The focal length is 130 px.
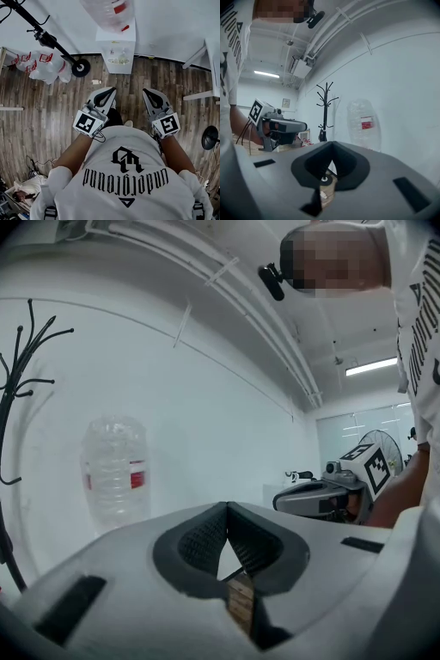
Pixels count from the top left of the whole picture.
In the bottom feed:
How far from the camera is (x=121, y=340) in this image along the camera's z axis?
0.623m

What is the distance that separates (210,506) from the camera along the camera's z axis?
98 millimetres

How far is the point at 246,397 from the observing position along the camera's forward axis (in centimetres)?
143.1

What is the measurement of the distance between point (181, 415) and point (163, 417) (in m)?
0.132

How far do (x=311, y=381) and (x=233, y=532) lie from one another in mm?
2922

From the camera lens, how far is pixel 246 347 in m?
1.643

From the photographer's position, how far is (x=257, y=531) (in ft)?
0.216

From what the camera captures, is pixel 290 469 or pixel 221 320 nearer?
pixel 221 320

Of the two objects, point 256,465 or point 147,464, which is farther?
point 256,465

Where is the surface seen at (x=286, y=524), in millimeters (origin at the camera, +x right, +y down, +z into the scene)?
(38, 48, 62)

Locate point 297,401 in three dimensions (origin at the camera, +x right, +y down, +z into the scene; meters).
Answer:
(1.896, -0.951, 2.842)

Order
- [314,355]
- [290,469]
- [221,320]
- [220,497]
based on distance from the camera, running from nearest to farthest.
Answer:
[220,497] < [221,320] < [290,469] < [314,355]

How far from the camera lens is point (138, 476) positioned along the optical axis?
45.2cm

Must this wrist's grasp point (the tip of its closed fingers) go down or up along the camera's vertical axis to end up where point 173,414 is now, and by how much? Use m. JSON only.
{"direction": "up", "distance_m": 0.224}

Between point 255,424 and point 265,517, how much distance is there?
4.832 feet

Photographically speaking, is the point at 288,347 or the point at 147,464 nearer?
the point at 147,464

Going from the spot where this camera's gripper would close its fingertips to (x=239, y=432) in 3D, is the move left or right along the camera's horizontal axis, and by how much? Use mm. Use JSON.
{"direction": "right", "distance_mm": 188}

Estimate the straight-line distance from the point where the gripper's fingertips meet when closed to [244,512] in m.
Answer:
0.025

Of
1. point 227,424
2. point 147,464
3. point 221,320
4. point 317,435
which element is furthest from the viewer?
point 317,435

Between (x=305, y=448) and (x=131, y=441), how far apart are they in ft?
10.973

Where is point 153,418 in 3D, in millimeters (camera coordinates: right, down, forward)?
(-412, -130, 752)

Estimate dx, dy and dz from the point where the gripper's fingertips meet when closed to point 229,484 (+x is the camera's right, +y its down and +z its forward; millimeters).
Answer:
(71, 332, 978)

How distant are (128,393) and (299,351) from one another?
2162mm

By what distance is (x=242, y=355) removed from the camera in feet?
5.013

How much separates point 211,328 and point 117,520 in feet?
5.953

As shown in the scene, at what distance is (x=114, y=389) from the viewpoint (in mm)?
606

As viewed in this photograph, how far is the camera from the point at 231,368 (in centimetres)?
133.1
